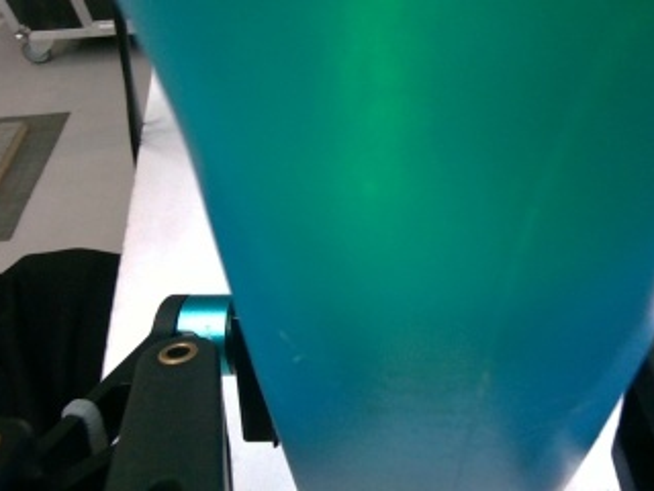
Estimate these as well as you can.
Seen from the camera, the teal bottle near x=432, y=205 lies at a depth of 4.1 cm.
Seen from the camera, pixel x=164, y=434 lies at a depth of 5.8 cm.
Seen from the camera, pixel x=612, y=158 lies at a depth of 3.7 cm.
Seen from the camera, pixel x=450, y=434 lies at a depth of 6.3 cm.
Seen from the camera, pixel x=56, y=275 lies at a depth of 39.0 cm.
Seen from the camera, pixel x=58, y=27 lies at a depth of 208.6 cm.
